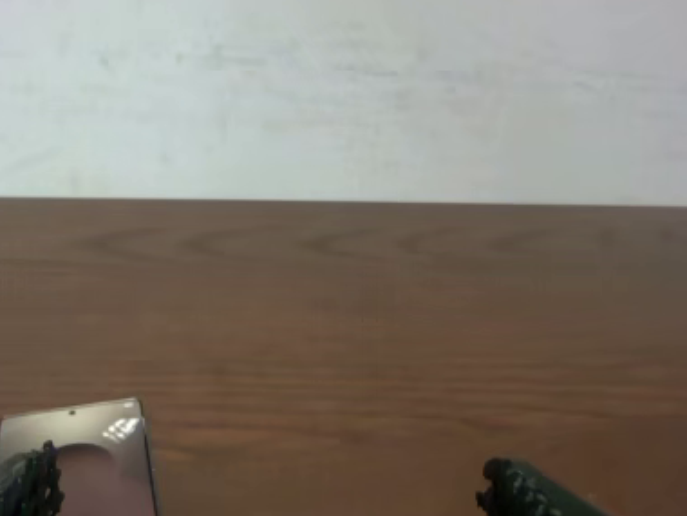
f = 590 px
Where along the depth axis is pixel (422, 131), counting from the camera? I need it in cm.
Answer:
65.3
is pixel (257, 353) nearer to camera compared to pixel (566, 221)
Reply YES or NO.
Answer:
YES
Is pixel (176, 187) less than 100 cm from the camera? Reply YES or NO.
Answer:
YES
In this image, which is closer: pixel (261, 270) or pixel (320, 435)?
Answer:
pixel (320, 435)
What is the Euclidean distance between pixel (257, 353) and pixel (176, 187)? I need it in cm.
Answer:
26.5
